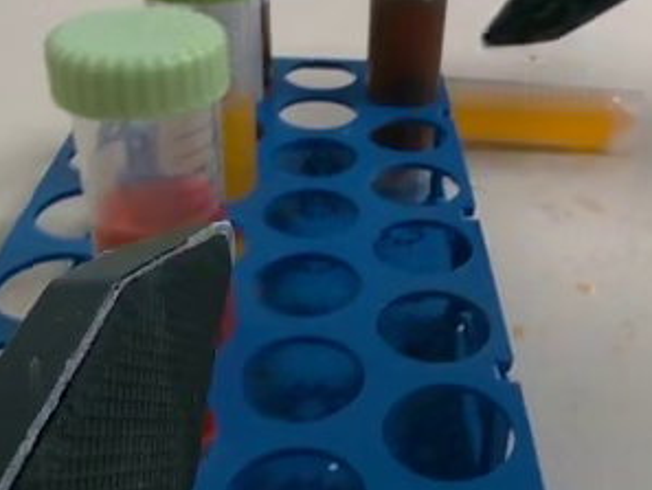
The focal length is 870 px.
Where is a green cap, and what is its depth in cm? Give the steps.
Location: (154, 62)
Endpoints: (47, 62), (227, 62)
Apparent size = 227 - 47 = 180 px
Actual size: about 3.3 cm
Distance from the camera = focal length * actual size / apparent size = 870 * 3.3 / 180 = 15.9 cm
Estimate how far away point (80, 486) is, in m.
0.064
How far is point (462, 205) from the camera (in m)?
0.265
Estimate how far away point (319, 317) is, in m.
0.212
